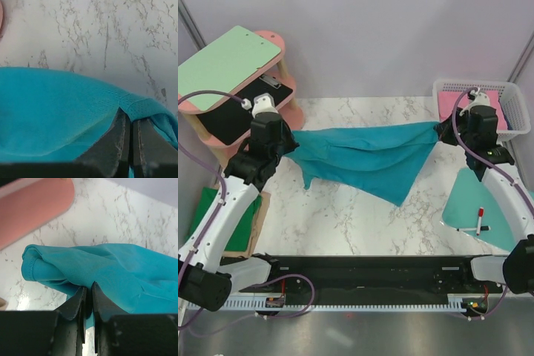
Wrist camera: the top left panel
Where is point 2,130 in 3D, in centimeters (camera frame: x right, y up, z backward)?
(-9.8, -4.8, -33.2)

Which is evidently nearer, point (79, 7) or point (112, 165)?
point (112, 165)

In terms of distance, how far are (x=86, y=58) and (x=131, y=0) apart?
132 mm

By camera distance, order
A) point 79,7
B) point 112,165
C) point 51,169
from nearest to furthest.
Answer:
point 51,169
point 112,165
point 79,7

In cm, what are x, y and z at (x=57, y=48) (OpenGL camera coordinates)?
(-6.1, 8.1, -54.5)

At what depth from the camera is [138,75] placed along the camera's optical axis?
0.425 meters

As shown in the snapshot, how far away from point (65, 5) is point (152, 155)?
519mm

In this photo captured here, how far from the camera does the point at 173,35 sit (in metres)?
0.402

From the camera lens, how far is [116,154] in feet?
0.278

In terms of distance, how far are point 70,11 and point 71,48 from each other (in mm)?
80

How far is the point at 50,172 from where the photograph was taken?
0.035 m

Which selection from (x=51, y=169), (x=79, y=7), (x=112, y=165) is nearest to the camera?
(x=51, y=169)

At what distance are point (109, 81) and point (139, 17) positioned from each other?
121 mm

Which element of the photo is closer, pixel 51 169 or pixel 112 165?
pixel 51 169

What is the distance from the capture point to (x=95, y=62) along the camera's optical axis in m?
0.482

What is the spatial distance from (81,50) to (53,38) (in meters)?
0.081

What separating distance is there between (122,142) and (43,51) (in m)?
0.492

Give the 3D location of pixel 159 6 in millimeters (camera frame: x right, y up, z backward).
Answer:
(117, 137, -426)

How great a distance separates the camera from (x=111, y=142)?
9.5 cm

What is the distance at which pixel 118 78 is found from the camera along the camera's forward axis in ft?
1.467

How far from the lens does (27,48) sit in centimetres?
59.7

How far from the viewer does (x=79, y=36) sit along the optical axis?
517 millimetres

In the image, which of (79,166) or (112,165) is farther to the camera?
(112,165)
